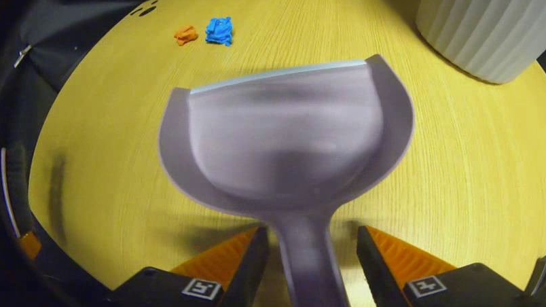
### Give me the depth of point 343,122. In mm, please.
About 164 mm.

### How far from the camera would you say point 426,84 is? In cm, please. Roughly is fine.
The depth is 17 cm.

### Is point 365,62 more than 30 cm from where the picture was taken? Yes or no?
no

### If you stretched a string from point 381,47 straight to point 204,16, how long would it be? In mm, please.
Just about 287 mm.

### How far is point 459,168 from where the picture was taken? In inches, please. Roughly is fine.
Roughly 5 in from the viewpoint.

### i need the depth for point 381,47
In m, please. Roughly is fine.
Its depth is about 0.20 m.

